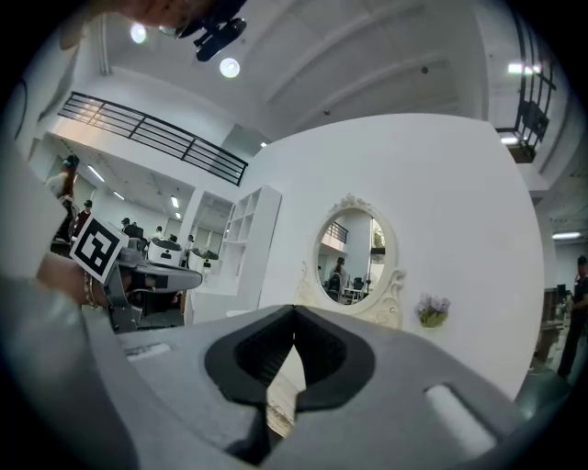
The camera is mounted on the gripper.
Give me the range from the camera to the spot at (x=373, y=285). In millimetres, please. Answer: 626 millimetres from the camera.
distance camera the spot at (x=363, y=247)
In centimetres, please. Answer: Somewhere near 73.9 centimetres.
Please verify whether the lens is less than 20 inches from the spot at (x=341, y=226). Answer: No
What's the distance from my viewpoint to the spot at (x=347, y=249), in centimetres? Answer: Looks like 81.3 centimetres.
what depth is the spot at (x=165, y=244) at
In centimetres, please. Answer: It's about 170.2 centimetres away.
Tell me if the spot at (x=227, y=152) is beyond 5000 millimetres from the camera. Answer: No
